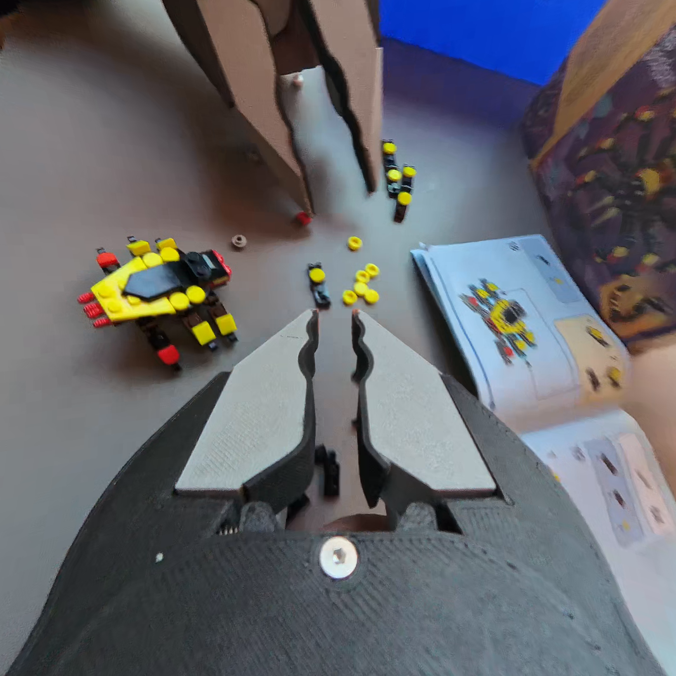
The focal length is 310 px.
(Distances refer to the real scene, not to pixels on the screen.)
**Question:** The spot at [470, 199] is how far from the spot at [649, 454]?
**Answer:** ~19.4cm

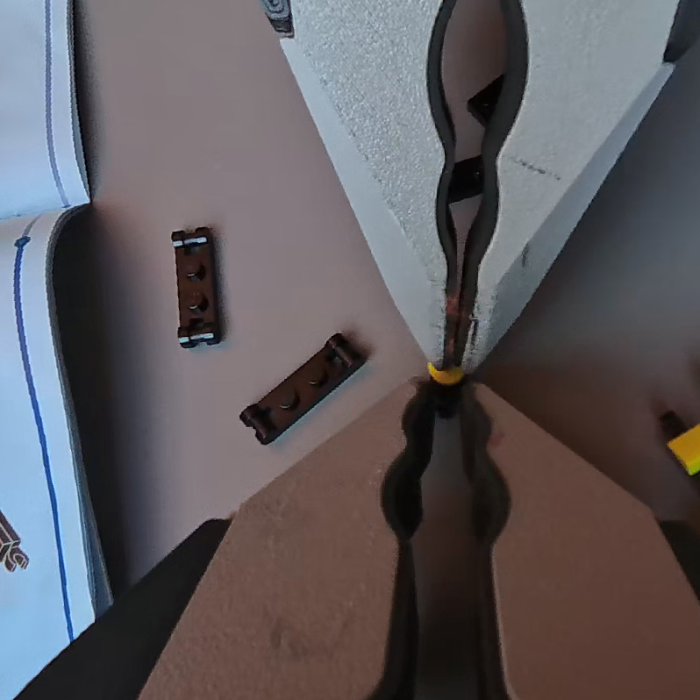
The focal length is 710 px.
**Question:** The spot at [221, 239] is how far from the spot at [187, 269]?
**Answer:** ~1.2cm

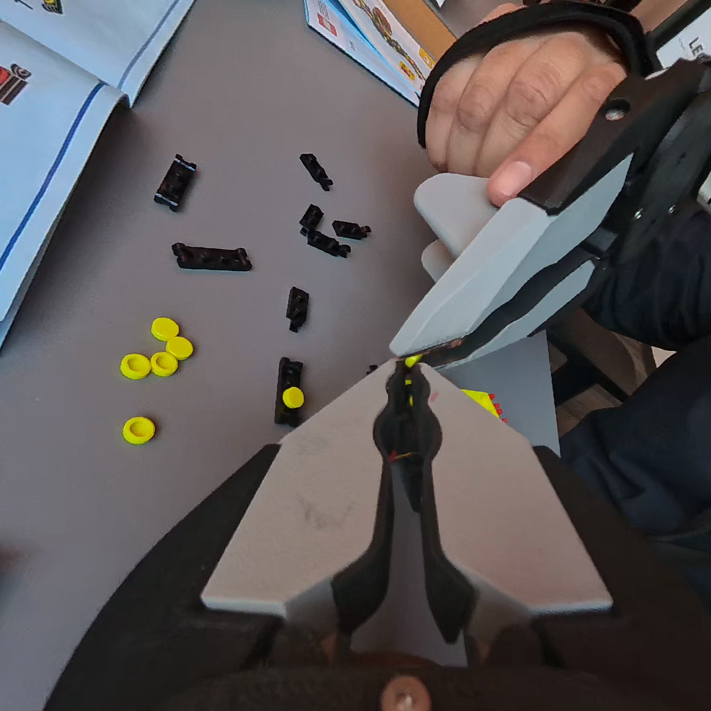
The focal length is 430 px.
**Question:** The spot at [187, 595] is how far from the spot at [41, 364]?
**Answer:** ~9.9cm

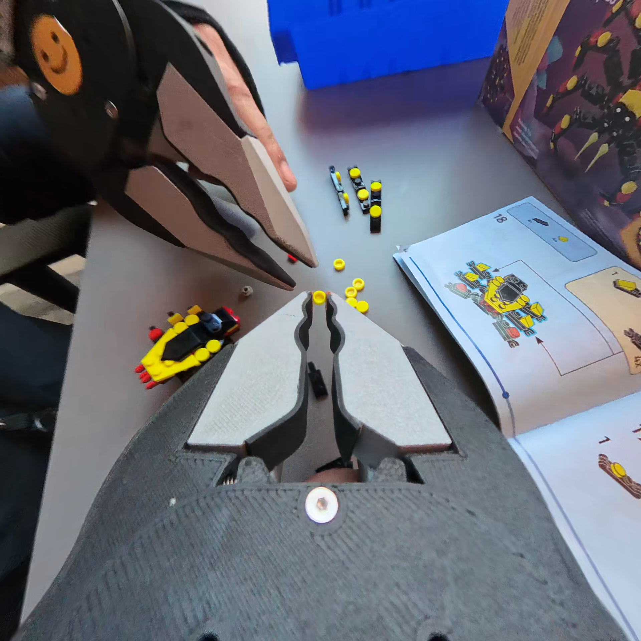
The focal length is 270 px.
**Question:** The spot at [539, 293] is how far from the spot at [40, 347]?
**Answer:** ~43.6cm

